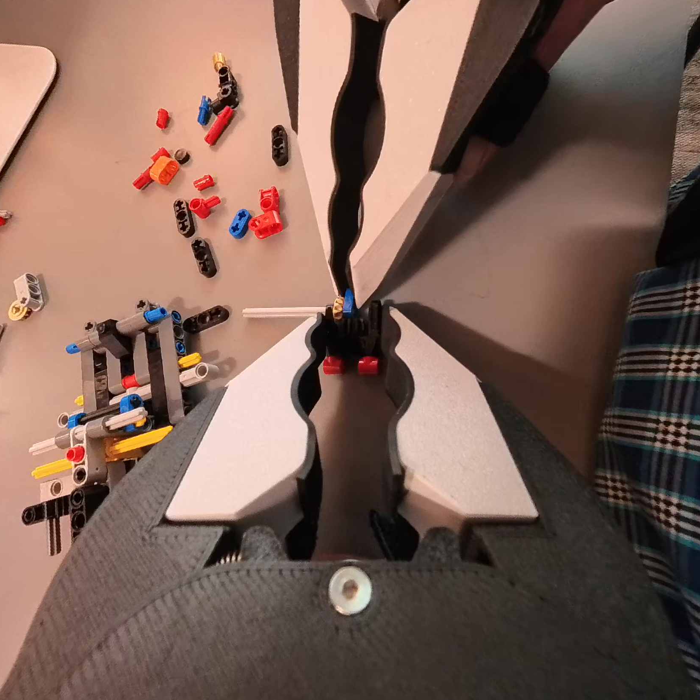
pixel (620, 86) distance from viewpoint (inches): 6.1
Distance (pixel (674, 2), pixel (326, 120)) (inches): 7.1
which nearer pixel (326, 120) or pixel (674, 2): pixel (326, 120)
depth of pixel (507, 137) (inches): 4.4
